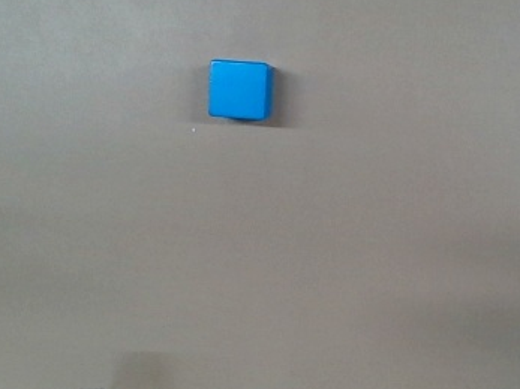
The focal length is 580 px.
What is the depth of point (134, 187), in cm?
57.2
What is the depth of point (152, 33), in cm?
54.6
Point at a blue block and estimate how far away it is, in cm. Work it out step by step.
Pixel: (239, 84)
Endpoints: (210, 89), (272, 91)
Size in pixels = sqrt((272 - 210)^2 + (91 - 89)^2) = 62 px
Real size: about 5.3 cm
Depth = focal length * real size / size in pixels = 580 * 5.3 / 62 = 49.6 cm
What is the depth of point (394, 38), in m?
0.539
